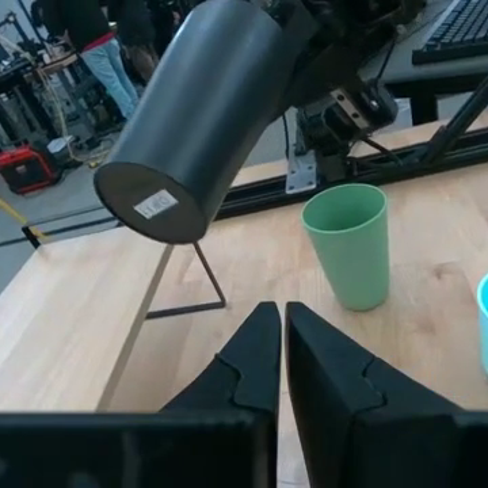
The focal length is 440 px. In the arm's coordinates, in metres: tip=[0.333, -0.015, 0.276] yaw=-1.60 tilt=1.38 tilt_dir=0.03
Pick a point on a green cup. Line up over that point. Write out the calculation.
Green cup: pixel (349, 244)
Spot straight below the gripper: below the image
Offset right in the image ~ 0.046 m
Offset up in the image ~ 0.277 m
Image right, in the arm's axes = (cos(yaw), sin(yaw)) = (cos(-1.60), sin(-1.60)) = (-0.029, -1.000)
Image up, in the arm's axes = (-sin(yaw), cos(yaw)) = (1.000, -0.029)
Move = offset right * image right + offset up * image up = 0.046 * (-0.029, -1.000) + 0.277 * (1.000, -0.029) = (0.276, -0.054) m
Goal = tip + move = (0.333, -0.015) + (0.276, -0.054) = (0.609, -0.069) m
Length of the move = sqrt(0.276**2 + (-0.054)**2) = 0.281 m
Lined up before moving (within 0.02 m)? 0.281 >= 0.02, so no
